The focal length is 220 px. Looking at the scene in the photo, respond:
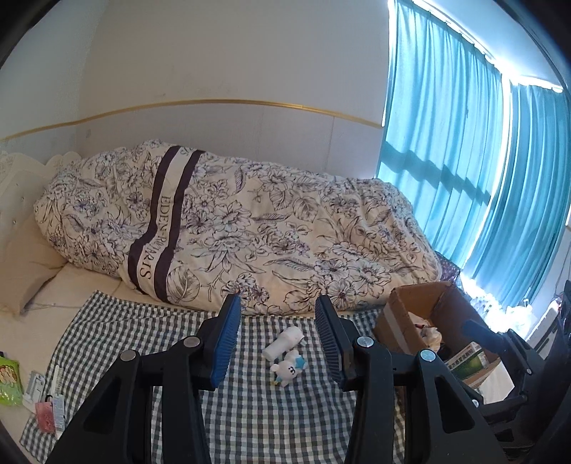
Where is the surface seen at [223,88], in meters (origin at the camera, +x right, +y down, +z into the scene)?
(-0.289, -0.852, 0.955)

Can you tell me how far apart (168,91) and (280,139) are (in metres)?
0.73

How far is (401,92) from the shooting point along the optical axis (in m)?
1.01

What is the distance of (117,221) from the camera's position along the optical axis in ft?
1.99

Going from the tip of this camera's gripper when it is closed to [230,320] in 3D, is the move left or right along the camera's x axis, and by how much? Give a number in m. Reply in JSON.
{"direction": "left", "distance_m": 0.022}

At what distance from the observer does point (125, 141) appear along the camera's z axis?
1.00 metres

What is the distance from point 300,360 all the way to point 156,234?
1.928 ft

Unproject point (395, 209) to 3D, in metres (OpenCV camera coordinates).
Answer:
(0.464, -0.138, 0.760)

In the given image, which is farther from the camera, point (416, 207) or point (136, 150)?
point (416, 207)

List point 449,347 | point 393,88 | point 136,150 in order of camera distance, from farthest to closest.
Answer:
1. point 393,88
2. point 136,150
3. point 449,347

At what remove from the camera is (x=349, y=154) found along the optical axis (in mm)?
1171

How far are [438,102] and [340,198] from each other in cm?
130.4

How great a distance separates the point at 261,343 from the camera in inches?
18.32

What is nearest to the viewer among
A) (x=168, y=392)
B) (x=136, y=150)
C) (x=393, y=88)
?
(x=168, y=392)

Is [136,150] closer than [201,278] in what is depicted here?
No

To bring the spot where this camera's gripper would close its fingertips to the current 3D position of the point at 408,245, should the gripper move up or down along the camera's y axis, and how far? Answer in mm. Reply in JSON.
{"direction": "up", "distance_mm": 33}

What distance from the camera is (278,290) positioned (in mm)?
538

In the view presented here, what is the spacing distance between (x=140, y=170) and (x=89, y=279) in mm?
431

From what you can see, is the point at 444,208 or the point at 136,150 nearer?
the point at 136,150

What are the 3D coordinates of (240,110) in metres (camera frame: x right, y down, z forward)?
(-0.193, -0.725, 1.018)

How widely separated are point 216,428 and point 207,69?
1.46 meters

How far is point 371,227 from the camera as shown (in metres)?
0.69

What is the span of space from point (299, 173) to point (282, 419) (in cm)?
79.4

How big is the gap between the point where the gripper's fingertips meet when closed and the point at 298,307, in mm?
431

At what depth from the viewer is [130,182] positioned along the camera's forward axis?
26.02 inches

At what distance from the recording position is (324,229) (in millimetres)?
710

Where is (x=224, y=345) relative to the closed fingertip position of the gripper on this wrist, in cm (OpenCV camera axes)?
(-2.2, 0.9, -4.4)
